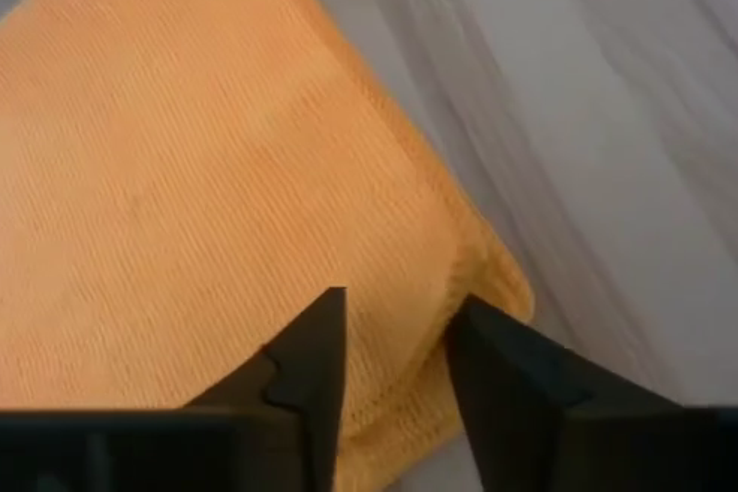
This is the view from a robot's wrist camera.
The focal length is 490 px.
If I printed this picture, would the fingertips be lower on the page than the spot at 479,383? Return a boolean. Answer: false
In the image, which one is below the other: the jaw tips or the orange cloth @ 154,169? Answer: the jaw tips
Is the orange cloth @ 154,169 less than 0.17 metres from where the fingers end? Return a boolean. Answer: true
